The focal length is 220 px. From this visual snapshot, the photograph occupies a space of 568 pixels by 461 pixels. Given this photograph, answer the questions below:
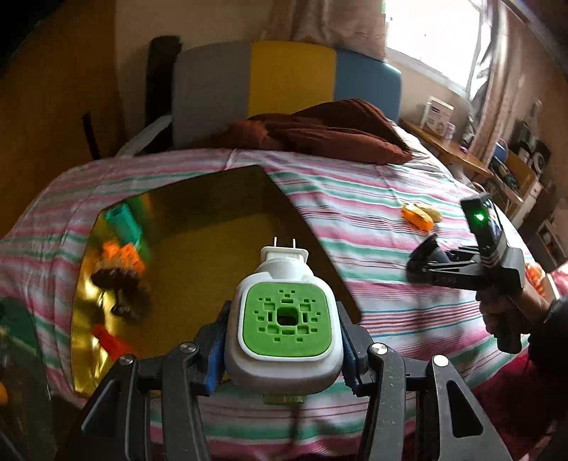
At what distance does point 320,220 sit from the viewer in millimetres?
321

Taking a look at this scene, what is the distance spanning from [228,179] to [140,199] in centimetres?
14.3

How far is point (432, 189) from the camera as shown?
1.566ft

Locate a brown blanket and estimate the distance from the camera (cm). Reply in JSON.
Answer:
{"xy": [330, 131], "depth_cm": 47.2}

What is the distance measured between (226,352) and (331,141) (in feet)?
1.656

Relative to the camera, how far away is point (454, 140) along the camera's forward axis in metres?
1.123

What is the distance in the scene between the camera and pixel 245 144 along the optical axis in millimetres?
474

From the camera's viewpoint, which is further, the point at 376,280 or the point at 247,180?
the point at 247,180

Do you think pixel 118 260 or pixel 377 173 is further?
pixel 377 173

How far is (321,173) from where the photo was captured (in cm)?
42.7

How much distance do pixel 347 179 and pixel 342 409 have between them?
1.337ft

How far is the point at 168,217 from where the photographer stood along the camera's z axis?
311 mm

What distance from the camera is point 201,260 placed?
0.264 m

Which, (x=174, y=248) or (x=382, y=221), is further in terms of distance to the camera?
(x=382, y=221)

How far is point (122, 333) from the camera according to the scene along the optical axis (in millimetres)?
185

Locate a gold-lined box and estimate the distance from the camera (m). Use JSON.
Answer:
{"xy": [220, 248], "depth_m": 0.278}

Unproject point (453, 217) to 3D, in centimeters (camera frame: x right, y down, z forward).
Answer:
(41.8, -7.5, 40.9)

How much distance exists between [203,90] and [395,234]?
0.979 m

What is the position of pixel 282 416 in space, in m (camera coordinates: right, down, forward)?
(0.000, 0.151, 0.152)
